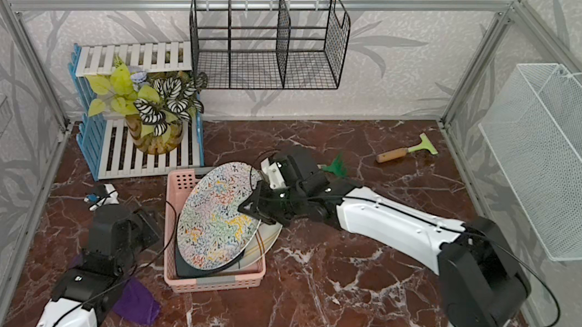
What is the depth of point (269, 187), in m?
0.80
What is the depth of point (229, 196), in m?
0.92
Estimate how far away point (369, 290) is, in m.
0.90
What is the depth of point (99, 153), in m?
1.12
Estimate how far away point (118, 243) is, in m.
0.62
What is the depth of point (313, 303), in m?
0.88
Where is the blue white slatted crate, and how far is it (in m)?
(106, 150), 1.138 m
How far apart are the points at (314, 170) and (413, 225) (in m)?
0.21
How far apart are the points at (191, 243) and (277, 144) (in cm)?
41.1
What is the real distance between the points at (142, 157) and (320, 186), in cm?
57.9
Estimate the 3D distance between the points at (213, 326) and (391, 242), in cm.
45.2
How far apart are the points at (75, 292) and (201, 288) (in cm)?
36.3
